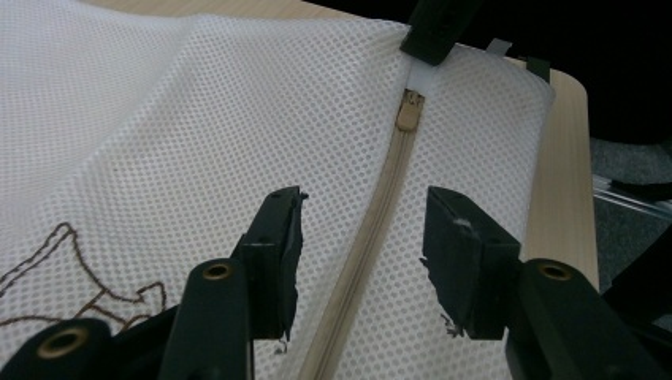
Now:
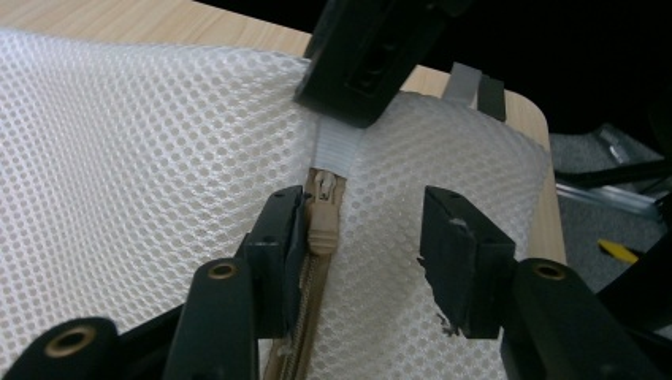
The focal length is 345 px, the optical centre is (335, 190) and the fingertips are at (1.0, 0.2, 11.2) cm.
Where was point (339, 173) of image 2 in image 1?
[421, 93]
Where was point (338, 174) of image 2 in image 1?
[420, 94]
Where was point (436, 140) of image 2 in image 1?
[479, 74]
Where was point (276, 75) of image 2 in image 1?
[392, 32]
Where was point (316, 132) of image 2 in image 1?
[408, 66]
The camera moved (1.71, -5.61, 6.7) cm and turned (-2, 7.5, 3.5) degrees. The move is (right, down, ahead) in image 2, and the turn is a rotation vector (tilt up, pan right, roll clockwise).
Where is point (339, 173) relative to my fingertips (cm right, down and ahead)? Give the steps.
In image 1: (421, 93)
Lens distortion: small
With the camera's turn undone = (421, 93) rotated by (2, -7.5, -3.5) degrees = (369, 79)
Disparity in y = 79 − 173 = -94 px
Pixels from centre = 79 − 190 = -111 px
Depth = (focal length × move down − pixels from centre × move ahead) ÷ disparity = (345 × (-5.61) − (-111) × 6.7) ÷ (-94) = (-1935.45 − (-743.7)) ÷ (-94) = -1191.75 ÷ (-94) = 12.7 cm
Right of the camera = (x − centre x) × depth ÷ focal length = (339 − 335) × 12.7 ÷ 345 = 0.1 cm
Down from the camera = (y − centre y) × depth ÷ focal length = (173 − 190) × 12.7 ÷ 345 = -0.6 cm
Offset = (right, down, depth) − fingertips = (0.1, -0.6, 12.7) − (1.0, 0.2, 11.2) = (-0.9, -0.8, 1.5) cm
Between the fingers? no
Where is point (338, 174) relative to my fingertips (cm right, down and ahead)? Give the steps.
In image 1: (420, 94)
Lens distortion: small
With the camera's turn undone = (420, 94) rotated by (2, -7.5, -3.5) degrees = (368, 80)
Disparity in y = 80 − 174 = -94 px
Pixels from centre = 80 − 190 = -110 px
Depth = (focal length × move down − pixels from centre × move ahead) ÷ disparity = (345 × (-5.61) − (-110) × 6.7) ÷ (-94) = (-1935.45 − (-737)) ÷ (-94) = -1198.45 ÷ (-94) = 12.7 cm
Right of the camera = (x − centre x) × depth ÷ focal length = (338 − 335) × 12.7 ÷ 345 = 0.1 cm
Down from the camera = (y − centre y) × depth ÷ focal length = (174 − 190) × 12.7 ÷ 345 = -0.6 cm
Offset = (right, down, depth) − fingertips = (0.1, -0.6, 12.7) − (1.0, 0.2, 11.2) = (-0.9, -0.8, 1.5) cm
Between the fingers? no
